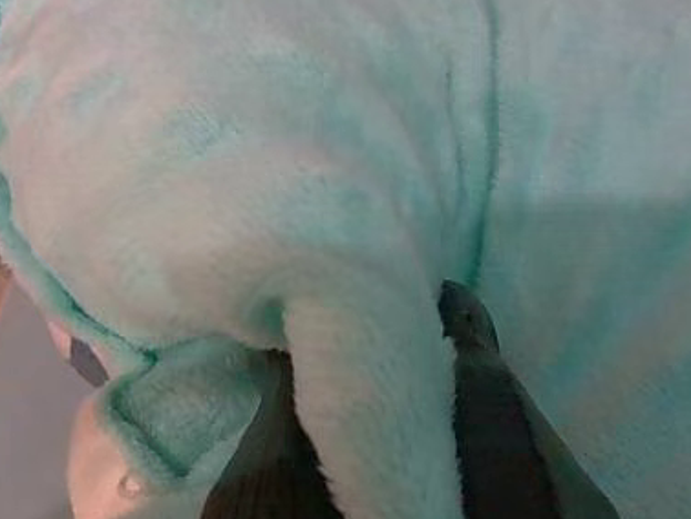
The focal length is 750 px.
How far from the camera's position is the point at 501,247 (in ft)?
0.373

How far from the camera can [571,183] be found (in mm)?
119

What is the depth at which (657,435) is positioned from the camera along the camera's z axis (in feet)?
0.303

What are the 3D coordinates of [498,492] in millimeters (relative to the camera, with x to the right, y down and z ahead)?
(13, 19, 61)

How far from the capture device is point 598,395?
9.9cm

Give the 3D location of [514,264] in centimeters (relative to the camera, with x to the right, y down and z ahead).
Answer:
(2.6, 0.1, 11.3)

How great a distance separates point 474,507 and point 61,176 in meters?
0.065

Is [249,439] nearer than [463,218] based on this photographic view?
Yes

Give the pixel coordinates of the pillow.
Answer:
[616,205]

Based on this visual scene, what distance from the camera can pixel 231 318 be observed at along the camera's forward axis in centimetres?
7.6

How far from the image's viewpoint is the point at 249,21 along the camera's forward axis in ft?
0.309

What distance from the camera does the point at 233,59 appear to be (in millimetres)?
88

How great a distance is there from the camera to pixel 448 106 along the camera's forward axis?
0.120 metres

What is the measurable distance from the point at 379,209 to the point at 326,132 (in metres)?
0.013

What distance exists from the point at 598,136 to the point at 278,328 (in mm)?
76

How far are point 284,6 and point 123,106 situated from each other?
27mm

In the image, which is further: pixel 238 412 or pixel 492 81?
pixel 492 81

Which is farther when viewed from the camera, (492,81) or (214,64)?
(492,81)
